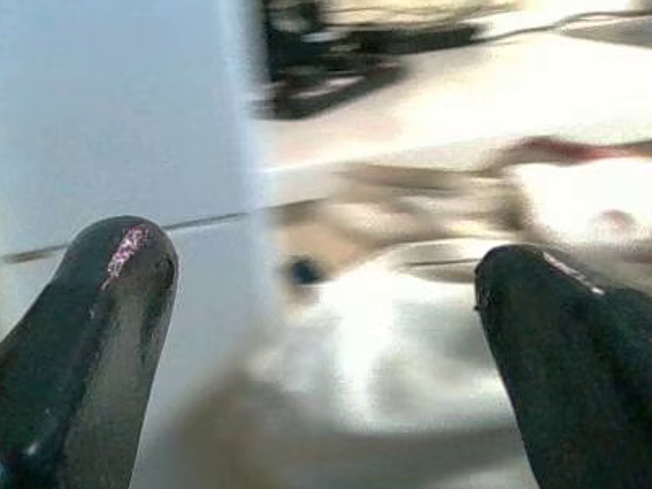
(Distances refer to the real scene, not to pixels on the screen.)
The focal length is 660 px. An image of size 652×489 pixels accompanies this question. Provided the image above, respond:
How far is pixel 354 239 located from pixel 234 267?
0.277ft

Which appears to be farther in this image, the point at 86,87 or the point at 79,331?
the point at 86,87

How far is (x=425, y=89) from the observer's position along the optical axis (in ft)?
2.72

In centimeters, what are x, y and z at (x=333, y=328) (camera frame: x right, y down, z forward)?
(0.3, 3.5, 27.9)

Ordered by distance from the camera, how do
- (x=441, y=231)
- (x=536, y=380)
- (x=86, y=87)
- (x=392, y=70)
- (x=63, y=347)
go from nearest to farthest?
(x=63, y=347) < (x=536, y=380) < (x=86, y=87) < (x=441, y=231) < (x=392, y=70)

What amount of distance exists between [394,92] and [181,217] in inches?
22.89

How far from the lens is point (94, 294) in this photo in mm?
73

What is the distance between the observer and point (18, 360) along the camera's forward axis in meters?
0.06

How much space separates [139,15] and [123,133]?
0.05 m

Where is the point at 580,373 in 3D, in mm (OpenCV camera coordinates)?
(28, 14, 77)

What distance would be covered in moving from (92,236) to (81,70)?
0.646 ft

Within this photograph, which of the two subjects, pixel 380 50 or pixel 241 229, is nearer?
pixel 241 229

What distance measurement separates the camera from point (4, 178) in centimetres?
26.6

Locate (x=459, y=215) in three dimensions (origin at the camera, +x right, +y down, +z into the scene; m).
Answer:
(0.070, -0.016, 0.357)

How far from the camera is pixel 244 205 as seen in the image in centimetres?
29.7

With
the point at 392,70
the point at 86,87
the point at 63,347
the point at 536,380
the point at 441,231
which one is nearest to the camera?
the point at 63,347

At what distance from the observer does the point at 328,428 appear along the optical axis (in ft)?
0.85

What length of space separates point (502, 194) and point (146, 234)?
29.8cm

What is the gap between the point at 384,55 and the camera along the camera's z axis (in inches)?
35.20

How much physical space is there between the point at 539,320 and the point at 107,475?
55 millimetres

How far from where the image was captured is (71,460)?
0.201ft

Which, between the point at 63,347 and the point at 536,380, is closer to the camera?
the point at 63,347

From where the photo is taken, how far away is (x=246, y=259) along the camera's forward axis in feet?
1.01
